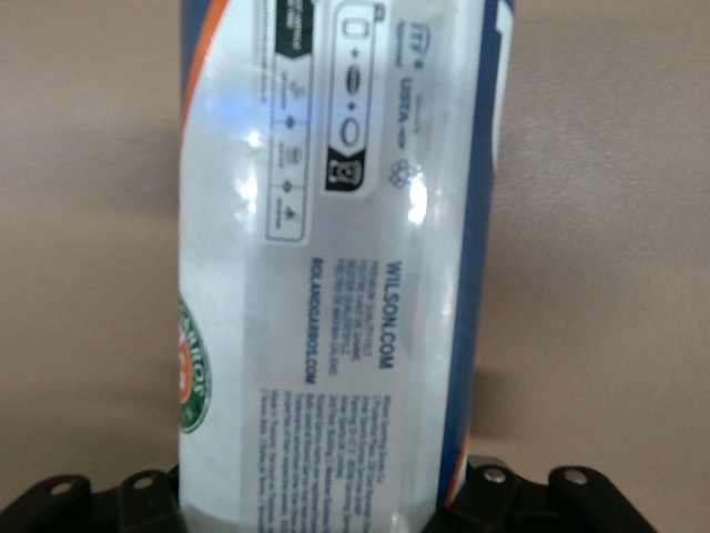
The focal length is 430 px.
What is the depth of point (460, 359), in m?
0.09
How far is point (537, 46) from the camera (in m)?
0.13
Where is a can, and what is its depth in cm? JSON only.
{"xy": [333, 278], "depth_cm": 7.6}
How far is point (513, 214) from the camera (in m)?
0.15
